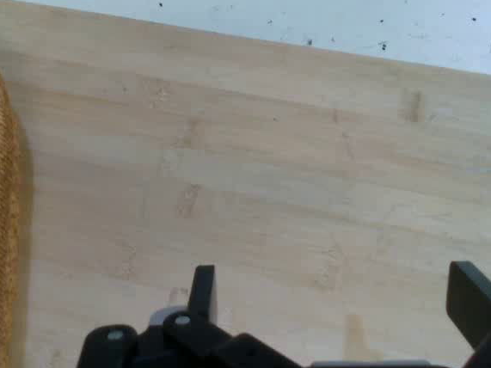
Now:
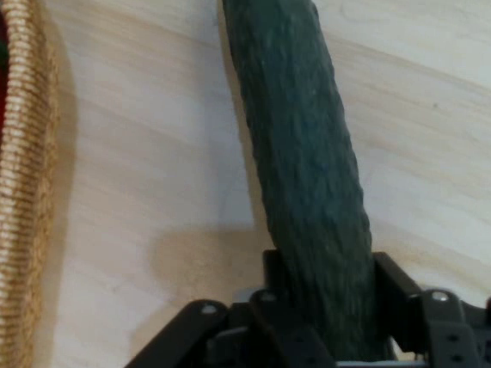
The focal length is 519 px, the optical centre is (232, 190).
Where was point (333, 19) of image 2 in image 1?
[204, 77]
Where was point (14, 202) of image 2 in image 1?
out of view
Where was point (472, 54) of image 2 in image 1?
[295, 86]
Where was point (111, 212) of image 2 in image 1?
[63, 223]
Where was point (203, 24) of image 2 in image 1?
[118, 91]
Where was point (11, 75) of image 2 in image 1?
out of view
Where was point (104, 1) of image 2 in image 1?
[47, 86]
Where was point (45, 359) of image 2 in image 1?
[20, 336]
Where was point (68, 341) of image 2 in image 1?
[37, 319]
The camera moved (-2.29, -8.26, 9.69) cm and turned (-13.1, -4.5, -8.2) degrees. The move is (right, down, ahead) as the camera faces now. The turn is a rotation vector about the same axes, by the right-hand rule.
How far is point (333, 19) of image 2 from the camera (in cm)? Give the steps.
Match in image 1: (204, 77)
Lens distortion: small
Corrected for the turn = (204, 77) rotated by (13.1, 4.5, 8.2) degrees = (271, -56)
Parallax in y = -56 − 19 = -75 px
Pixels from centre = -56 − 190 = -246 px
Depth = (focal length × move down − pixels from centre × move ahead) ÷ parallax = (519 × (-8.26) − (-246) × 9.69) ÷ (-75) = (-4286.94 − (-2383.74)) ÷ (-75) = -1903.2 ÷ (-75) = 25.4 cm
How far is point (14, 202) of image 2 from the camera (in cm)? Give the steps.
Match in image 1: out of view, so can't triangulate
Estimated depth ≈ 17.6 cm
